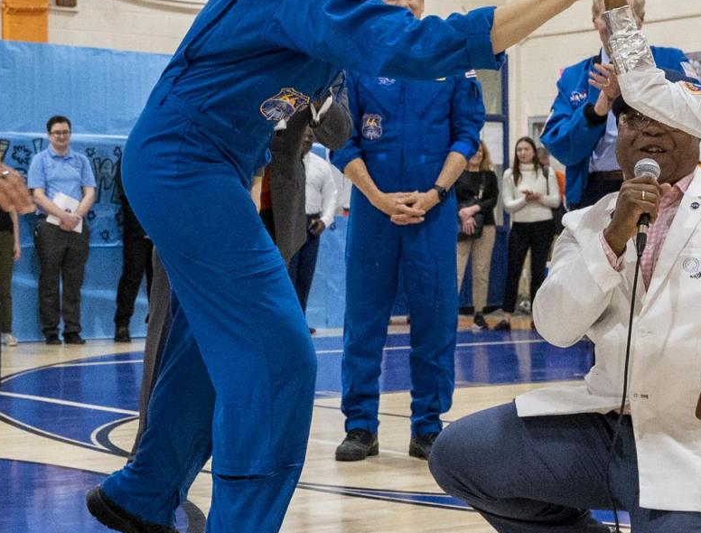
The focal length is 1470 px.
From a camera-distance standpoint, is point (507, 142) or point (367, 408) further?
point (507, 142)

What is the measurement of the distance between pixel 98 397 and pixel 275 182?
11.1ft

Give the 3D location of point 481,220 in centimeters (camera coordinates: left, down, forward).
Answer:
(-133, -46, 1484)

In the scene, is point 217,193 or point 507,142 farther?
point 507,142

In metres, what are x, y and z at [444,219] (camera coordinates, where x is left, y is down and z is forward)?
(-0.38, -0.19, 5.91)

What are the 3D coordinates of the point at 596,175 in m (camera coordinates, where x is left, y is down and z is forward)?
(-0.95, -0.35, 5.60)

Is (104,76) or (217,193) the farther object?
(104,76)

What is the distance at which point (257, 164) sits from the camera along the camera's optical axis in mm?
3200

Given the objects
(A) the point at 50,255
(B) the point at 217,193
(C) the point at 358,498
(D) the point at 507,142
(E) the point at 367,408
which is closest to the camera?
(B) the point at 217,193

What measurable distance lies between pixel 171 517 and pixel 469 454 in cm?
83

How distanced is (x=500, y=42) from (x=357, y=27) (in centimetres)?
26

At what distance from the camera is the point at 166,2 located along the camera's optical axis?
48.2 feet

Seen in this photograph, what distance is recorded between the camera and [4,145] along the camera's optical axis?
39.2 ft

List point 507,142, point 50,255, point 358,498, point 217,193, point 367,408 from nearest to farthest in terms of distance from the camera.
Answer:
point 217,193, point 358,498, point 367,408, point 50,255, point 507,142

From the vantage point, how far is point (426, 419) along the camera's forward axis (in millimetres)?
5827

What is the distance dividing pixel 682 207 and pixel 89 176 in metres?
9.45

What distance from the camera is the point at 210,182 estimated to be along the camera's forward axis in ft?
9.77

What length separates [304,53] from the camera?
2933 millimetres

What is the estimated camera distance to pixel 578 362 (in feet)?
31.9

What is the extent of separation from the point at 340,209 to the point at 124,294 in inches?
108

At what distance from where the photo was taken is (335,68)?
9.99 feet

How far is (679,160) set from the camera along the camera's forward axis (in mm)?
3138

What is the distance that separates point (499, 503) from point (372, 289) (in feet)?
8.81
